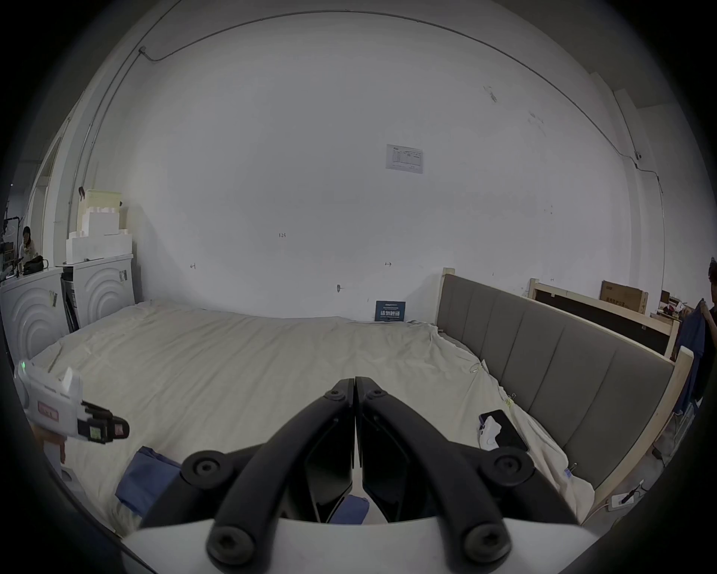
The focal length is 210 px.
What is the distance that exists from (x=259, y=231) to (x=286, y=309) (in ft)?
1.582

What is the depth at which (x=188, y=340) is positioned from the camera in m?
0.683

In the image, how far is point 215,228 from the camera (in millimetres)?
1078

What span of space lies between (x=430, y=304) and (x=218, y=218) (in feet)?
4.606

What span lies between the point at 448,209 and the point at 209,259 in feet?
4.906

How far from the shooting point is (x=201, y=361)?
0.576m

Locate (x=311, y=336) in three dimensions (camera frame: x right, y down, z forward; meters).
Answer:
(-0.210, 0.219, 0.914)

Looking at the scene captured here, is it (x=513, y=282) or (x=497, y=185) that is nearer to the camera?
(x=497, y=185)

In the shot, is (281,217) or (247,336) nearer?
(247,336)

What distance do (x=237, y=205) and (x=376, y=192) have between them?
81.9 cm

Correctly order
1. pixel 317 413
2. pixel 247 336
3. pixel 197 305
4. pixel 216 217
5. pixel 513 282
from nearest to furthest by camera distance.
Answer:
pixel 317 413 < pixel 247 336 < pixel 216 217 < pixel 197 305 < pixel 513 282

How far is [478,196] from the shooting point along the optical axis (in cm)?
112.9

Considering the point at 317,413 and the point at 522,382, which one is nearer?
the point at 317,413

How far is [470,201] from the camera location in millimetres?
1134

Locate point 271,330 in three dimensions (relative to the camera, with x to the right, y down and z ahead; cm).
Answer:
(-41.0, 20.3, 92.9)

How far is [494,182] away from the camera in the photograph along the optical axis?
111.3 centimetres

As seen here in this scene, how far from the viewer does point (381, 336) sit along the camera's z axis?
3.179ft

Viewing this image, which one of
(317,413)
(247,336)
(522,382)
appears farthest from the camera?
(247,336)

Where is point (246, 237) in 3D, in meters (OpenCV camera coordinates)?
(-0.655, -0.289, 1.105)

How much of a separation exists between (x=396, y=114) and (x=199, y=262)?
1.541 metres

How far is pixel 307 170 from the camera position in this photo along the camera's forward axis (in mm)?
1056

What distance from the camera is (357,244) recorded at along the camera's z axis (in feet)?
3.782

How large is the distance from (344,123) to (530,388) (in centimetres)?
148.1
